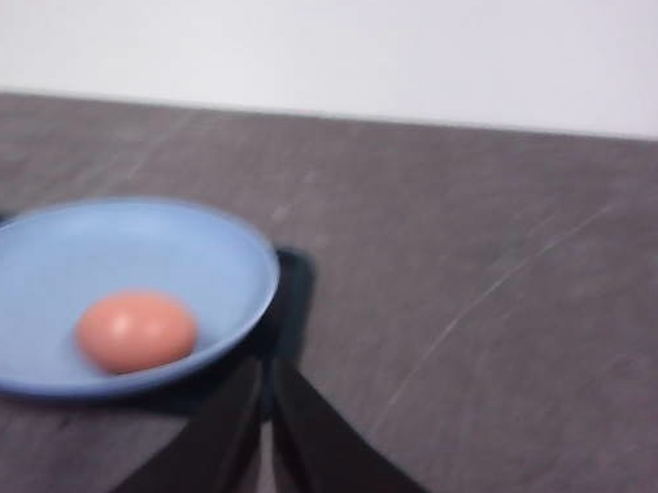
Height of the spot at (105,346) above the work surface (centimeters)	3.5
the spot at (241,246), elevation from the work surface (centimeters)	2.5
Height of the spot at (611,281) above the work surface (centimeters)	0.0
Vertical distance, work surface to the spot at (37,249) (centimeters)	1.6
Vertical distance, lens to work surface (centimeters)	22.0
